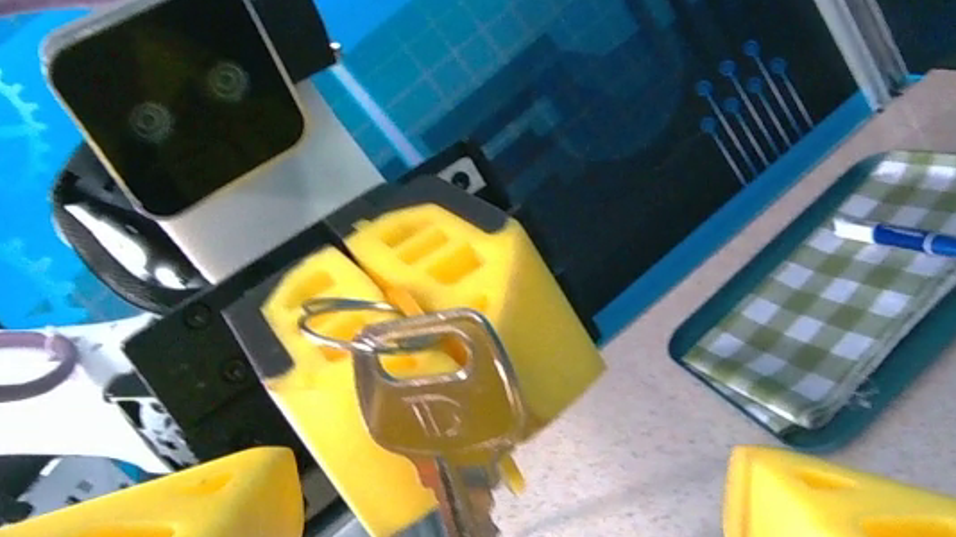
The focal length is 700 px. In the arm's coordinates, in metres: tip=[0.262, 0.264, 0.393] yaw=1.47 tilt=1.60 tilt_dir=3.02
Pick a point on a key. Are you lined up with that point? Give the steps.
Key: at (455, 421)
Going straight down, the gripper lands: below the picture
Offset right in the picture ~ -0.005 m
Offset up in the picture ~ 0.009 m
Picture right, in the arm's axes = (cos(yaw), sin(yaw)) = (cos(1.47), sin(1.47)) = (0.101, 0.995)
Picture up, in the arm's axes = (-sin(yaw), cos(yaw)) = (-0.995, 0.101)
Move = offset right * picture right + offset up * picture up = -0.005 * (0.101, 0.995) + 0.009 * (-0.995, 0.101) = (-0.009, -0.004) m
Target = tip + move = (0.262, 0.264) + (-0.009, -0.004) = (0.253, 0.260) m
Length of the move = sqrt((-0.009)**2 + (-0.004)**2) = 0.010 m
Lined up (within 0.02 m)? 0.010 < 0.02, so yes
